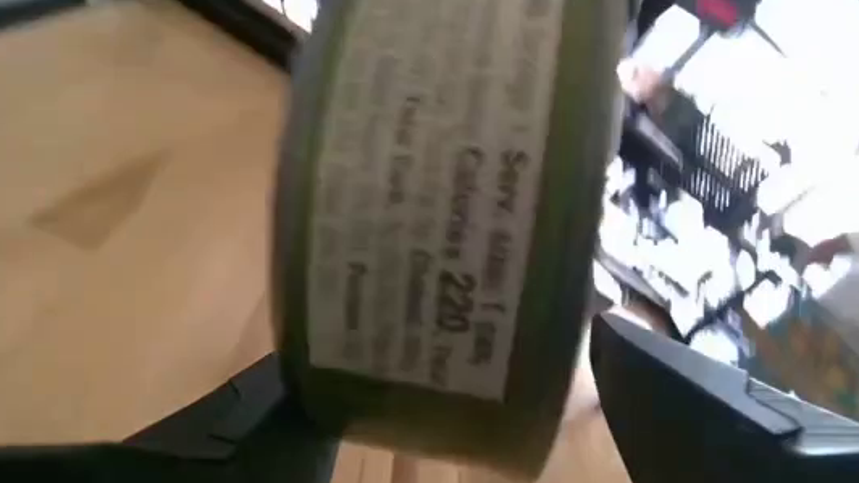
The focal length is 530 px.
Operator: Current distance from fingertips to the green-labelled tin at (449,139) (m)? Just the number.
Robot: 0.058
